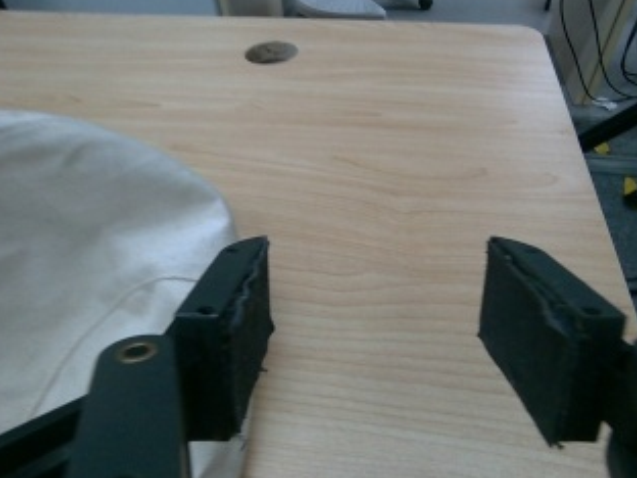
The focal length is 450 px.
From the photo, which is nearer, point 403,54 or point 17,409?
point 17,409

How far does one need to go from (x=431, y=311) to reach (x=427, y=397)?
4.3 cm

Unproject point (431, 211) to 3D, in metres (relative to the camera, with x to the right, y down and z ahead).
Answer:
(0.066, -0.016, 0.254)

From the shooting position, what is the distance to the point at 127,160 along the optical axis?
17.2cm

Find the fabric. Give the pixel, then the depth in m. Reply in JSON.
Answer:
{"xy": [39, 262], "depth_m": 0.177}

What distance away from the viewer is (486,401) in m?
0.175

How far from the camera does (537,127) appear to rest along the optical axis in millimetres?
307

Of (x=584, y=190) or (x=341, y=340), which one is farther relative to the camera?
(x=584, y=190)

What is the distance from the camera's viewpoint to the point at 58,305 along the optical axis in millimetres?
184

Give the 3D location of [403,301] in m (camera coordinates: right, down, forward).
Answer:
(0.041, 0.030, 0.212)

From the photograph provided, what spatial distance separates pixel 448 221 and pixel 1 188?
205 millimetres

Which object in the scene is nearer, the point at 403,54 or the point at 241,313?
the point at 241,313

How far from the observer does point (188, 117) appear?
1.131 ft

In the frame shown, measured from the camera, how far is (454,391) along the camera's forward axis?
0.588ft

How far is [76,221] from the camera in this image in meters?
0.176

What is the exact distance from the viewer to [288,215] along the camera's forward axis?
261mm

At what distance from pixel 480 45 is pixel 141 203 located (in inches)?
13.90

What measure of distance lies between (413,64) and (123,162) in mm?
292
